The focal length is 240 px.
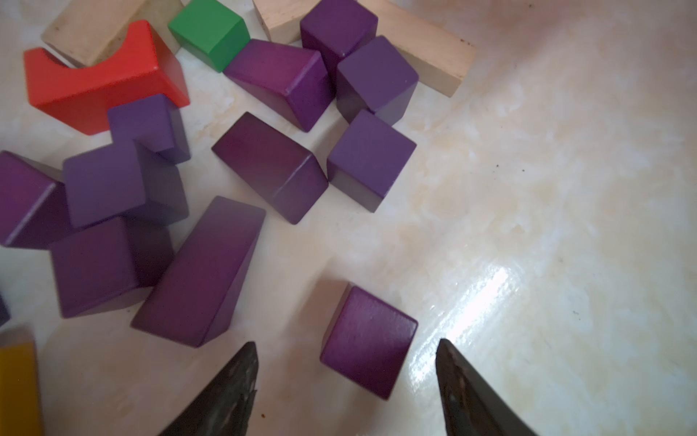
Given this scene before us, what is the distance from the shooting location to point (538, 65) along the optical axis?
0.510 ft

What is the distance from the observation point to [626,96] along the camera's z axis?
15.3 centimetres

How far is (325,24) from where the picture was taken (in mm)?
121

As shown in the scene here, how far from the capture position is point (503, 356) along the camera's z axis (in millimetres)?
121

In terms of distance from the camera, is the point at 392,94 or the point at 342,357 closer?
the point at 342,357

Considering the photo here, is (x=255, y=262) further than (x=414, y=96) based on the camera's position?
No

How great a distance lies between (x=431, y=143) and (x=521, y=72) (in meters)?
0.077

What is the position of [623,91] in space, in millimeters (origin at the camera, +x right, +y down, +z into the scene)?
(177, -71, 154)

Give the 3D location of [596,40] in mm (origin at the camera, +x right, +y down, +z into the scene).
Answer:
(167, -107, 161)

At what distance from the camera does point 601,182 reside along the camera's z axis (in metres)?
0.141

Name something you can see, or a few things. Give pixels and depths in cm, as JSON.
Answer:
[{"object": "bench", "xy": [547, 189], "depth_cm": 13.9}, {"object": "lone brick", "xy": [367, 342], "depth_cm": 9.2}]

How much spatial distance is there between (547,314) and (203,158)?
0.199 m

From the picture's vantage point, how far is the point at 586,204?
13.8 cm

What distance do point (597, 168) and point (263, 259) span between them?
197 mm

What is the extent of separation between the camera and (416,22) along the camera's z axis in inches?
5.53

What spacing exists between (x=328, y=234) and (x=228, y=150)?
0.067 m

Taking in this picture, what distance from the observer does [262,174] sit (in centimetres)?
11.5
